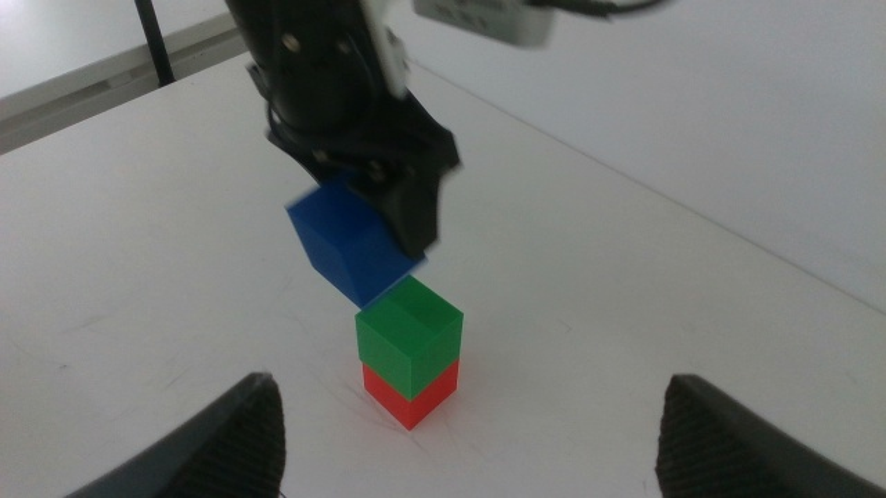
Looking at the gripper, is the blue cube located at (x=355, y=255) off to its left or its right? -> left
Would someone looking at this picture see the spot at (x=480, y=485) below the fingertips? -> yes
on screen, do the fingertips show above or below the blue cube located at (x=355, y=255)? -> below
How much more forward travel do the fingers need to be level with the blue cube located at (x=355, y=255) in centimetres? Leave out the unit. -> 20.5
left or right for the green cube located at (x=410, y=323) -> left
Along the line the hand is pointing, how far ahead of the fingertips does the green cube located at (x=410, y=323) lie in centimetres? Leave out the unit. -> 26.1
